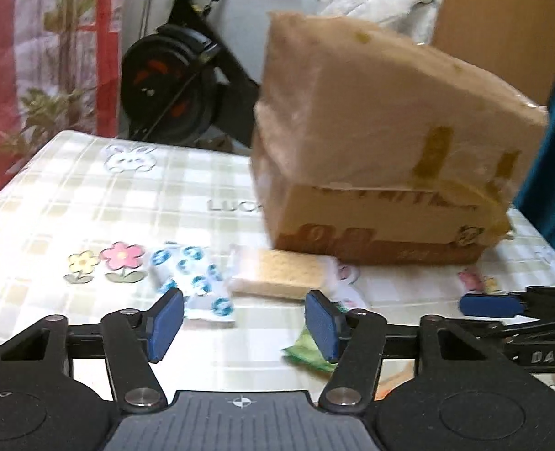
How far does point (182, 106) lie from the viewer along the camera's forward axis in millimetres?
1205

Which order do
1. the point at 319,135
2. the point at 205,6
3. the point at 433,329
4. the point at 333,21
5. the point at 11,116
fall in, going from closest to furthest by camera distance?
the point at 433,329 → the point at 333,21 → the point at 319,135 → the point at 11,116 → the point at 205,6

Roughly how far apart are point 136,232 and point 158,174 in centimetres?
11.6

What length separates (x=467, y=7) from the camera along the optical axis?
0.522m

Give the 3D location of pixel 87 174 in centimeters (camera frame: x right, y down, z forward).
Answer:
(-24.1, -6.4, 38.3)

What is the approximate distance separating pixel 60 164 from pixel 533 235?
32.23 inches

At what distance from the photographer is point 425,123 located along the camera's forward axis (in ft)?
0.841

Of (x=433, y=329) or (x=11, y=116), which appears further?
(x=11, y=116)

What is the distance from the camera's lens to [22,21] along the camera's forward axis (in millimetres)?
518

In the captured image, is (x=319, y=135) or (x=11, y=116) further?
(x=11, y=116)

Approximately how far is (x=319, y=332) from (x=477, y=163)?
0.898 feet

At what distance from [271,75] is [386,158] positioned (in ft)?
0.538

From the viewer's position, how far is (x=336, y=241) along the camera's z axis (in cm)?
33.1

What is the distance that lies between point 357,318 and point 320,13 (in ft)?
3.121

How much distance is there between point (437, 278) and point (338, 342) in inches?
12.98

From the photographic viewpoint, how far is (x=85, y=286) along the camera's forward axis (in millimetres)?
260

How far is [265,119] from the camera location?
0.359 metres

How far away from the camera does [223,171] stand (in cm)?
45.3

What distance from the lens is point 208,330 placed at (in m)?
0.263

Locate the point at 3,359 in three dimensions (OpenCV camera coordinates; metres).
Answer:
(-0.066, 0.034, 0.059)

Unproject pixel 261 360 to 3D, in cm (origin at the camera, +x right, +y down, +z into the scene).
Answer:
(-1.1, 10.6, 25.5)

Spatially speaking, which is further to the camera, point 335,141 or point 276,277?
point 276,277

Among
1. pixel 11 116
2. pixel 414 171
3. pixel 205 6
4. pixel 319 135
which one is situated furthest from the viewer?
pixel 205 6
